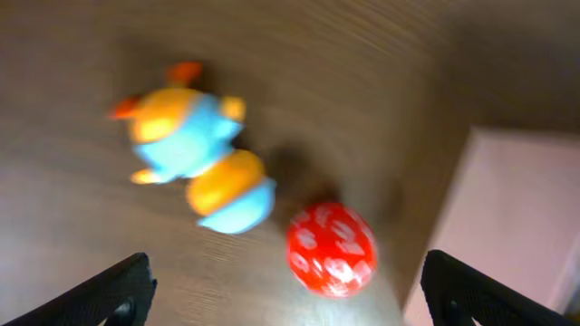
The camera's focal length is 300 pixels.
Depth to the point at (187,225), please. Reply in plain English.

It's about 22.4cm away.

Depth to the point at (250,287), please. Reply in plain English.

It's about 24.3cm away.

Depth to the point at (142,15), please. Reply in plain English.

It's about 19.4cm away.

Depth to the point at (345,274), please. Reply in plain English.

It's about 18.6cm away.

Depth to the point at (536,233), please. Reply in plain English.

It's about 18.9cm away.

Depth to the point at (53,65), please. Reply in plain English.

It's about 18.8cm away.

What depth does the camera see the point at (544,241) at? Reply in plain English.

Roughly 18.3cm from the viewpoint.

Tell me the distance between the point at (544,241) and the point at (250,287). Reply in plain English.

I get 20.9cm.

